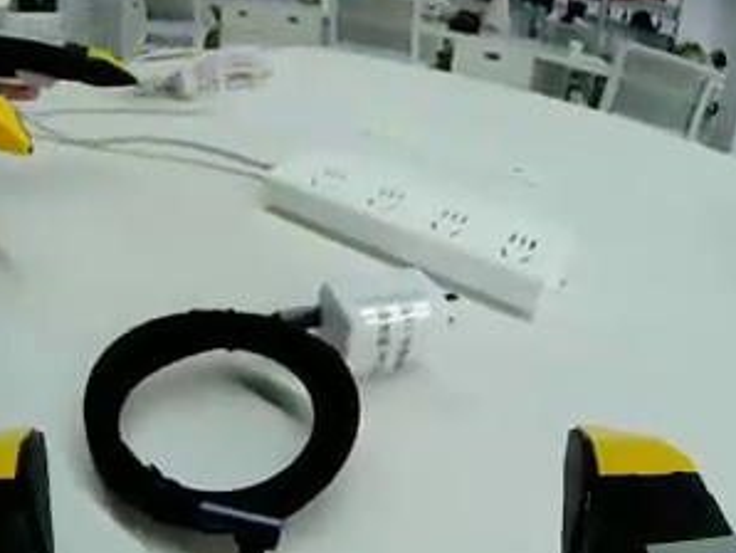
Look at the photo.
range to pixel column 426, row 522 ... 0.171 m
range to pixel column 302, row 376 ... 0.199 m
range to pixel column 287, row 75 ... 0.823 m
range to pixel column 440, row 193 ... 0.337 m
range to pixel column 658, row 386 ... 0.249 m
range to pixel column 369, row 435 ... 0.204 m
